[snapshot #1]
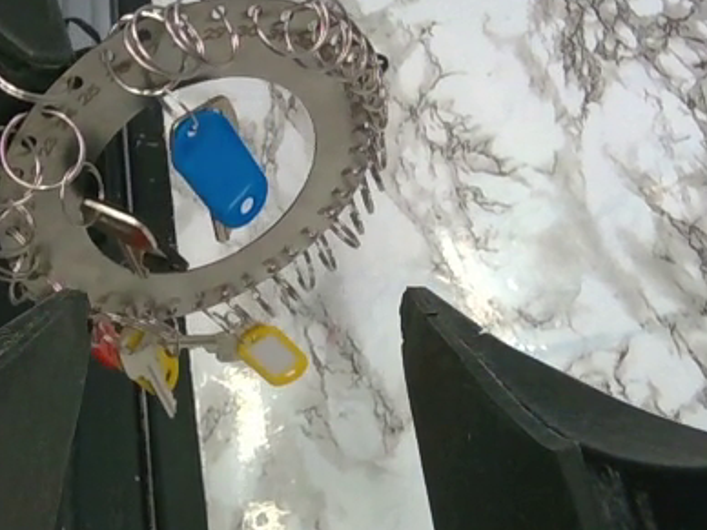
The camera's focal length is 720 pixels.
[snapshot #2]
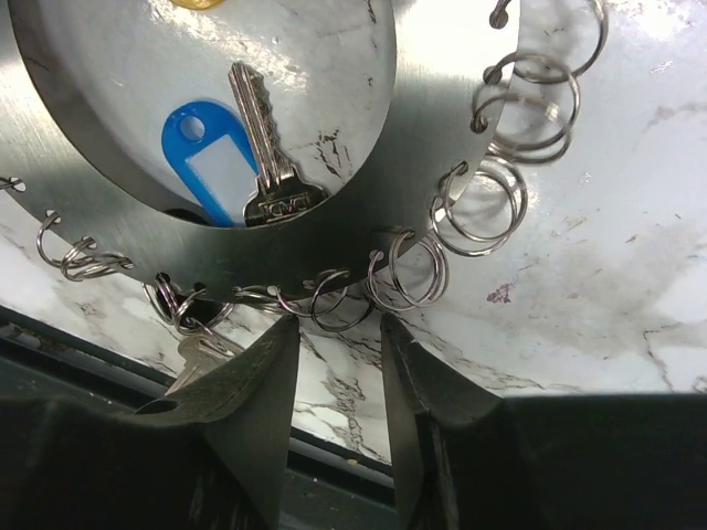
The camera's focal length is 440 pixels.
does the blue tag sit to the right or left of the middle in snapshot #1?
left

